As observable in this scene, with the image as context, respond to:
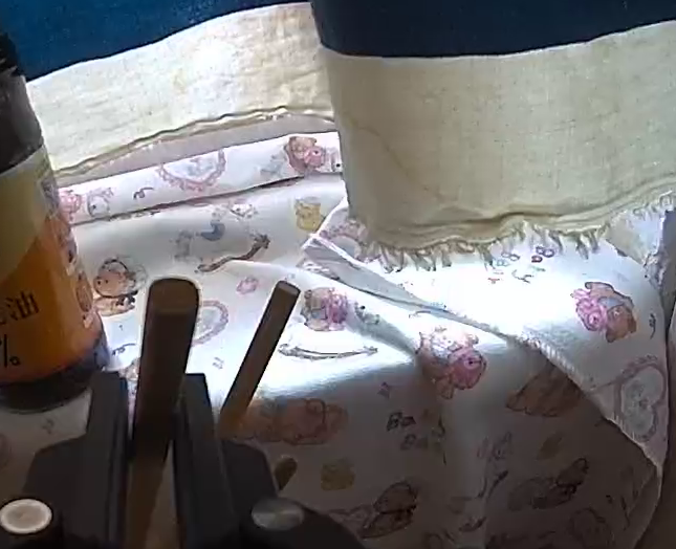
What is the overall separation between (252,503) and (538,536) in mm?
314

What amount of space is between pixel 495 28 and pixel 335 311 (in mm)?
160

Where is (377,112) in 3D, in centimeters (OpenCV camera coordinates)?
(1.1, -3.8, 15.1)

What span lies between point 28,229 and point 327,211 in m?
0.161

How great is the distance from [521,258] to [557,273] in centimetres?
2.1

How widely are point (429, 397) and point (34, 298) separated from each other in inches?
6.21

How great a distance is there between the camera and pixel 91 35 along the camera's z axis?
0.219m

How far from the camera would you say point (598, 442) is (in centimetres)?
31.5

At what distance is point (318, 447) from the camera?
254 mm

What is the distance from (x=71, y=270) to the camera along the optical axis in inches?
8.74

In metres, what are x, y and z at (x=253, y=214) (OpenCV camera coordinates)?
(-0.042, -0.030, 0.319)

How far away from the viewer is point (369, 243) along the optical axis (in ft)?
0.576

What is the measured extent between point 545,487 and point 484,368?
0.119 metres

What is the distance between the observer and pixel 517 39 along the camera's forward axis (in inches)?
5.25

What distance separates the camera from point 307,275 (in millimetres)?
290

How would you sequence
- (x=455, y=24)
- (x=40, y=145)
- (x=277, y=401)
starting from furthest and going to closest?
(x=277, y=401), (x=40, y=145), (x=455, y=24)

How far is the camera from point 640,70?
0.498ft

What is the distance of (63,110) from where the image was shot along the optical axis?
237 mm

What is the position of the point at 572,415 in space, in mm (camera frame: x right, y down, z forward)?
(115, 66, 288)

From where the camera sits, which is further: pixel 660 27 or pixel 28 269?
pixel 28 269

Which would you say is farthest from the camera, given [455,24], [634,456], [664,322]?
[634,456]

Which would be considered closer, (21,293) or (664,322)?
(21,293)

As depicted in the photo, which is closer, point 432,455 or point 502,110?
point 502,110
